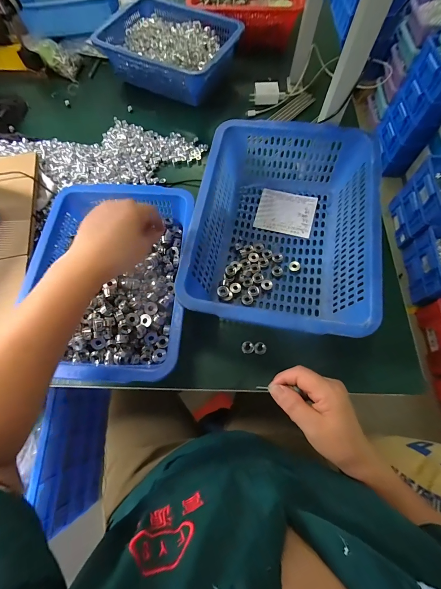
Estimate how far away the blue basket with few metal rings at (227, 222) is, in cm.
45.0
